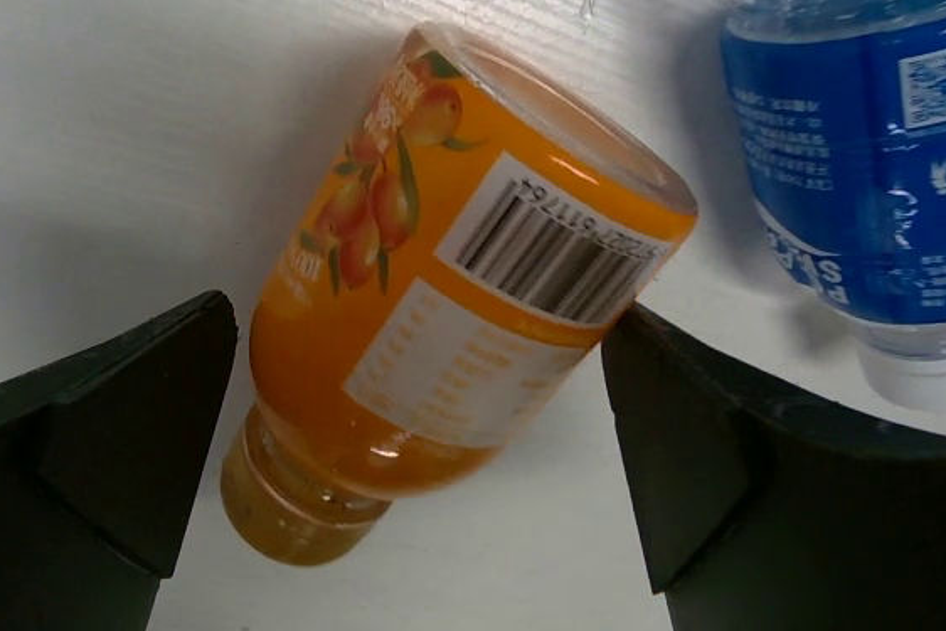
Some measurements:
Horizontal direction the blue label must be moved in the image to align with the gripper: left.
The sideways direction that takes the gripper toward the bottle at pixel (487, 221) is right.
